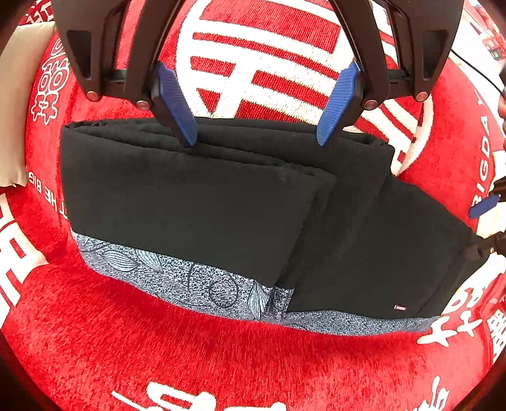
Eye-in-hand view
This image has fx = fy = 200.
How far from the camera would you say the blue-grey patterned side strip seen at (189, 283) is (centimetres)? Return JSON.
{"answer_cm": 14.5}

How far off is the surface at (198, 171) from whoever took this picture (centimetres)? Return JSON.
{"answer_cm": 11.8}

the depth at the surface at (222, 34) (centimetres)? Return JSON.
{"answer_cm": 13.4}

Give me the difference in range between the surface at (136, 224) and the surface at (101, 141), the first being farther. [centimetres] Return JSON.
{"answer_cm": 2.5}

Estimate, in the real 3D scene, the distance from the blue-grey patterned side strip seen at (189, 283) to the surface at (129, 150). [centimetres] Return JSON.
{"answer_cm": 11.7}

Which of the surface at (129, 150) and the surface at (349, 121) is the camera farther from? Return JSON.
{"answer": "surface at (129, 150)"}

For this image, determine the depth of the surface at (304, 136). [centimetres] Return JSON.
{"answer_cm": 12.8}

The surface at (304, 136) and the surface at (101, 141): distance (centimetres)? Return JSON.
{"answer_cm": 15.1}

